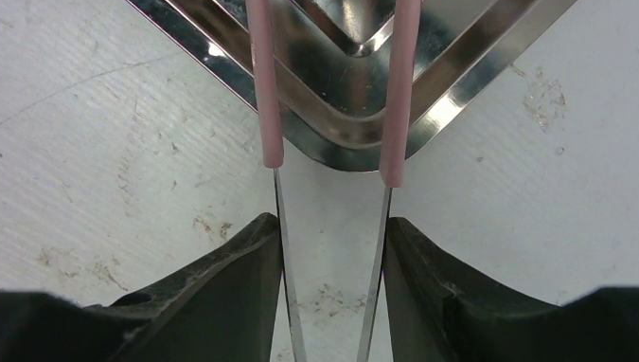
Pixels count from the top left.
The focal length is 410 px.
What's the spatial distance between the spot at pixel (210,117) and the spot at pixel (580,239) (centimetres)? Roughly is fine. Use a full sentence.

The real-world distance between the spot at pixel (210,117) and the spot at pixel (580,239) is approximately 19 cm.

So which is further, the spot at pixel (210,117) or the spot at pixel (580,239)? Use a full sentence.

For the spot at pixel (210,117) versus the spot at pixel (580,239), the deeper object is the spot at pixel (580,239).

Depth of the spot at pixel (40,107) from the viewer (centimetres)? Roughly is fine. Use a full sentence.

The z-distance from the camera to the spot at pixel (40,107) is 17 cm.

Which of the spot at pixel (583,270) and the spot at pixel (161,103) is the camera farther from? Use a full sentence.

Ranking the spot at pixel (583,270) and the spot at pixel (161,103) by depth, the farther comes out as the spot at pixel (583,270).

